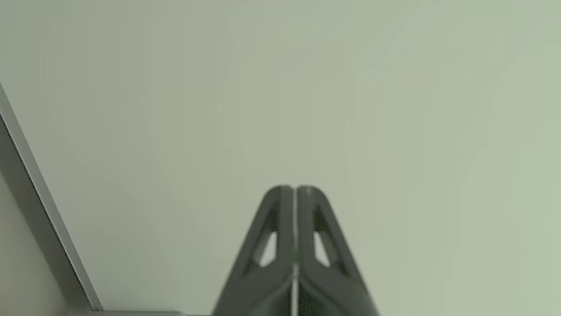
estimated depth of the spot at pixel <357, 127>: 0.635 metres
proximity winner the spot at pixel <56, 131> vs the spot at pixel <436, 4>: the spot at pixel <436, 4>
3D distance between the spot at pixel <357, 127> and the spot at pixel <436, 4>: 0.172 metres
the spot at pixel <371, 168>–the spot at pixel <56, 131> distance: 0.428 metres
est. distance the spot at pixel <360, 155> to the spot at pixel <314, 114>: 0.086 metres
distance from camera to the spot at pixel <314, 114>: 0.632 metres
